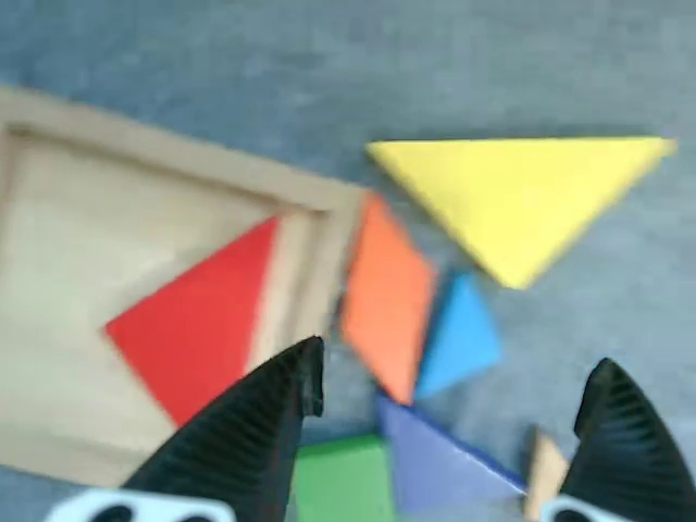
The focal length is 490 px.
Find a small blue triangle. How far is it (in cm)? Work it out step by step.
Position in the image: (460, 337)
Edge pixels: (428, 333), (499, 349)
Size in the image = √((499 - 428)² + (349 - 333)²) = 73 px
Real size ≈ 2.5 cm
Depth = focal length · real size / size in the image = 490 · 2.5 / 73 = 16.8 cm
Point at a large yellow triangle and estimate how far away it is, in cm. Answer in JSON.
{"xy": [522, 196], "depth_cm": 15.8}
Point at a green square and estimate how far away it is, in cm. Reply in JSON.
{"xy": [346, 479], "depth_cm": 17.2}
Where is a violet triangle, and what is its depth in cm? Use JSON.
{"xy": [440, 462], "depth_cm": 18.3}
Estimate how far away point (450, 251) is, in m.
0.169
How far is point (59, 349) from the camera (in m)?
0.168
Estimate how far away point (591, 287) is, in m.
0.173
